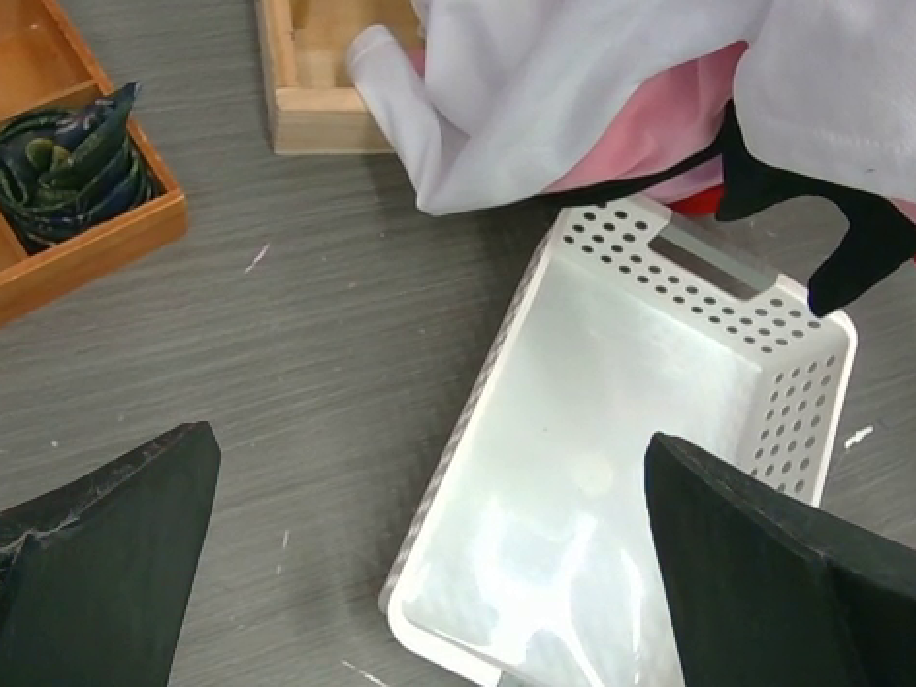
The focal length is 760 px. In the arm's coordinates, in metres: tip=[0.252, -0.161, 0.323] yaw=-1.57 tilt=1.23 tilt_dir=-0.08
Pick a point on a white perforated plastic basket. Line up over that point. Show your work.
White perforated plastic basket: at (641, 332)
Where the gripper would land: (300, 559)
Offset right in the image ~ 0.222 m
Offset up in the image ~ 0.159 m
Image right, in the arm's axes = (cos(yaw), sin(yaw)) = (cos(-1.57), sin(-1.57)) = (0.001, -1.000)
Image up, in the arm's axes = (-sin(yaw), cos(yaw)) = (1.000, 0.001)
Move = offset right * image right + offset up * image up = 0.222 * (0.001, -1.000) + 0.159 * (1.000, 0.001) = (0.159, -0.222) m
New position = tip + move = (0.252, -0.161) + (0.159, -0.222) = (0.411, -0.383) m
Length of the move = sqrt(0.159**2 + (-0.222)**2) = 0.273 m
Lined up before moving (within 0.02 m)? 0.273 >= 0.02, so no
